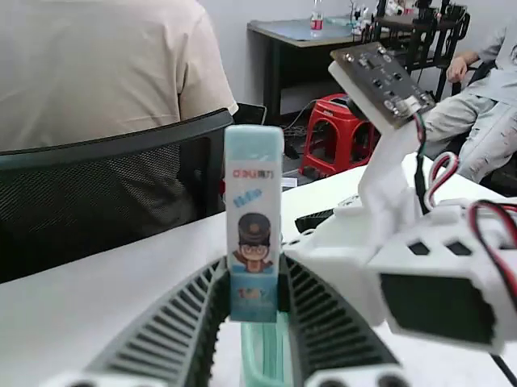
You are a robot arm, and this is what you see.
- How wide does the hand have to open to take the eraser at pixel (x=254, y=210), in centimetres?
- 1.8 centimetres
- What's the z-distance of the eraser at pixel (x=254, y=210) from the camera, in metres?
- 0.120 metres
